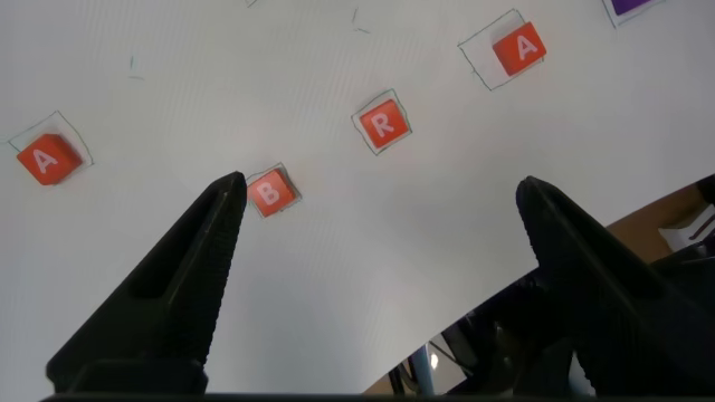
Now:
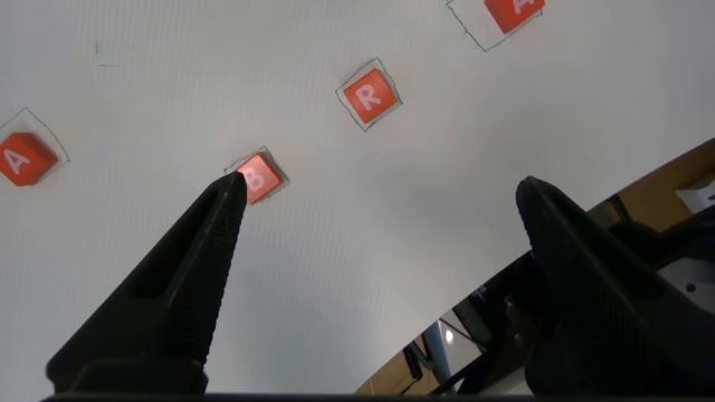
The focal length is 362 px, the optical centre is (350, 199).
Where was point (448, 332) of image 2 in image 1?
[434, 356]
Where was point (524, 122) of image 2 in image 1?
[523, 157]
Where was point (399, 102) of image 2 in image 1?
[409, 131]
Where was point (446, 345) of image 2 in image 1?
[431, 368]
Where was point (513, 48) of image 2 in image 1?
[517, 88]
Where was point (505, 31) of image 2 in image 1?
[510, 74]
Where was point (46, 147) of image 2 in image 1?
[72, 150]
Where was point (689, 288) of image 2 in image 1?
hidden
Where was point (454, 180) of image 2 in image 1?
[455, 206]
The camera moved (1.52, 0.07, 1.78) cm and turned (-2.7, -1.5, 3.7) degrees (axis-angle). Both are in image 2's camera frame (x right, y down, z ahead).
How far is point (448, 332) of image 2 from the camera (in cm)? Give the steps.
In image 1: (434, 356)
Lens distortion: small
Corrected for the turn = (434, 356) rotated by (2.7, 1.5, -3.7) degrees = (452, 331)
Shift in x = 452 - 448 = 4 px, too small to triangulate
Depth ≈ 82.7 cm
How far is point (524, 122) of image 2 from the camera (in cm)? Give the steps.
In image 1: (523, 157)
Lens distortion: small
Corrected for the turn = (523, 157) rotated by (2.7, 1.5, -3.7) degrees = (532, 127)
Shift in x = 532 - 524 = 8 px, too small to triangulate
Depth ≈ 28.7 cm
